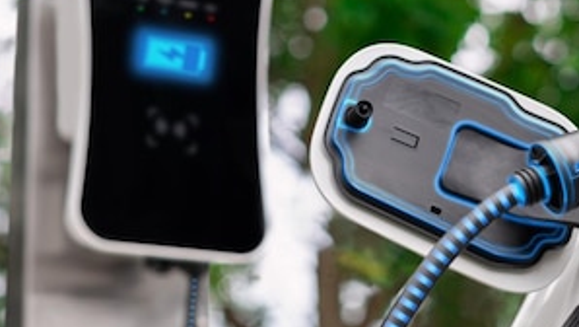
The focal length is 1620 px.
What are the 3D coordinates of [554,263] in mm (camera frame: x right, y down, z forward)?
(209, 79, 1274)

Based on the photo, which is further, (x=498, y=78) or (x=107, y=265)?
(x=498, y=78)

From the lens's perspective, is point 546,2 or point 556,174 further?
point 546,2

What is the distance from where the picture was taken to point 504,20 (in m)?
6.64

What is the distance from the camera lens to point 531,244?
1266mm

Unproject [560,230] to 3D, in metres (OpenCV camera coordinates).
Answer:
(0.21, 0.05, 1.27)

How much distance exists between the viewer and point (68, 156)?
2097 millimetres

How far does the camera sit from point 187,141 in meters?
2.05

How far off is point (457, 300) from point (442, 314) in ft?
0.32

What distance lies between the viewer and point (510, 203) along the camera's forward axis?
114cm

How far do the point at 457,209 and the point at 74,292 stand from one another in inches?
35.5

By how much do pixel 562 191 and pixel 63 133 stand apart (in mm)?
1060

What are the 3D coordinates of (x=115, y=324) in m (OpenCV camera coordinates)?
(-0.22, 0.21, 2.09)

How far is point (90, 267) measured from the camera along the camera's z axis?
2079 mm

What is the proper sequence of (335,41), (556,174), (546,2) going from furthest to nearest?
1. (546,2)
2. (335,41)
3. (556,174)

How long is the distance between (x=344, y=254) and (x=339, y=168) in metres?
5.41

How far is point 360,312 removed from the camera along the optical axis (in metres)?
7.24

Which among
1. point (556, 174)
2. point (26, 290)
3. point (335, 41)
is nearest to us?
point (556, 174)

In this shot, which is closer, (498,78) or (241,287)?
(498,78)

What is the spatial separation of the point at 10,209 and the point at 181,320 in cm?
27

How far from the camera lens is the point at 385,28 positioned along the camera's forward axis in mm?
5301

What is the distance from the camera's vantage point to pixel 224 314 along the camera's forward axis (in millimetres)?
7451

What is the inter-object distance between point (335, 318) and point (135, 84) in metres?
5.09
